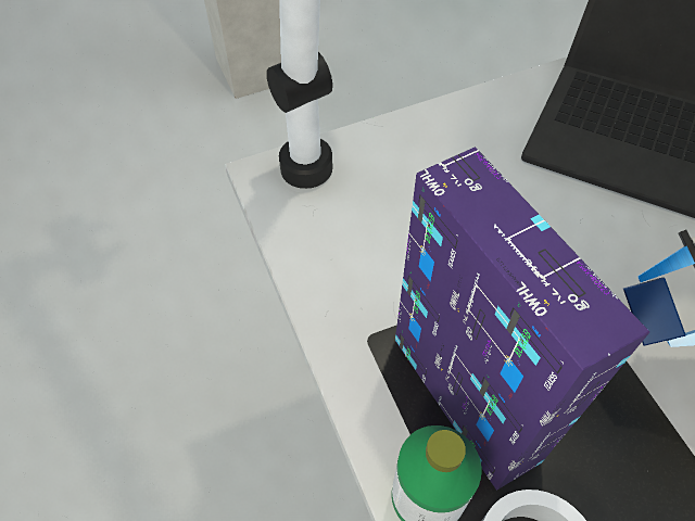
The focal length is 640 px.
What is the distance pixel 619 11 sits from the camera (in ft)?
2.994

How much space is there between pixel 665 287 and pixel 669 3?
487 millimetres

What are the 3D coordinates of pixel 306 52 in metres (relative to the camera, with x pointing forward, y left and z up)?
(0.683, 0.044, 0.221)

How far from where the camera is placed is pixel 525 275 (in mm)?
443

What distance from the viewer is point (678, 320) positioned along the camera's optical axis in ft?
1.957

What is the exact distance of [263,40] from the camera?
6.878 ft

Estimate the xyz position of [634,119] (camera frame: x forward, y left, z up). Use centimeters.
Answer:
(90.7, -39.4, 19.4)

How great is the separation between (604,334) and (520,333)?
0.057m

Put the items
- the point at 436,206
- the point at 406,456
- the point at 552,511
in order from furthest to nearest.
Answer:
the point at 552,511 → the point at 406,456 → the point at 436,206

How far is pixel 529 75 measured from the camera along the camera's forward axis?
3.213ft

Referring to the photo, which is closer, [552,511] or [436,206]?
[436,206]

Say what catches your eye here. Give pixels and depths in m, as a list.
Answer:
- box (504,317): 0.468 m
- laptop (669,106): 0.921 m
- block (655,310): 0.603 m
- bottle (436,475): 0.520 m

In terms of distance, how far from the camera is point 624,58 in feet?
3.073

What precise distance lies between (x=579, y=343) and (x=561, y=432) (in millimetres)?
180

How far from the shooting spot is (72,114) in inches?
86.81

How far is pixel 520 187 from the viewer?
0.858 meters

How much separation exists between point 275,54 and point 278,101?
150.3 cm
